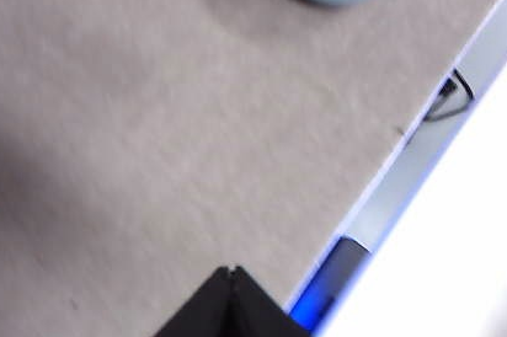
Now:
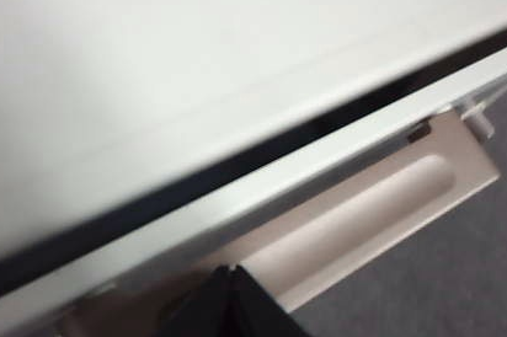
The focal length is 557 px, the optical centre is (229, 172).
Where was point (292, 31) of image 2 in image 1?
out of view
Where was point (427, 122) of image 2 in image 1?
out of view
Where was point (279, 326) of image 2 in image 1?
on the gripper
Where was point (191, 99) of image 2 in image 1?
out of view
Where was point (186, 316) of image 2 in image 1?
on the gripper
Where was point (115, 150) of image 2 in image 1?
out of view
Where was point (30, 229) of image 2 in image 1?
out of view
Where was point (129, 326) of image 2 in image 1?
out of view
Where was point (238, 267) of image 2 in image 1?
on the gripper
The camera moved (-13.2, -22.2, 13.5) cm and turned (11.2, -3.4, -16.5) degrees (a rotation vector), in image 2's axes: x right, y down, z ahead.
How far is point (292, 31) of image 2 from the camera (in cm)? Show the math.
Match in image 1: out of view, so can't triangulate
Depth by eye ~ 15.0 cm
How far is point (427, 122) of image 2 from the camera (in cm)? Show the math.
Match in image 1: out of view, so can't triangulate
Depth by eye ~ 16.5 cm
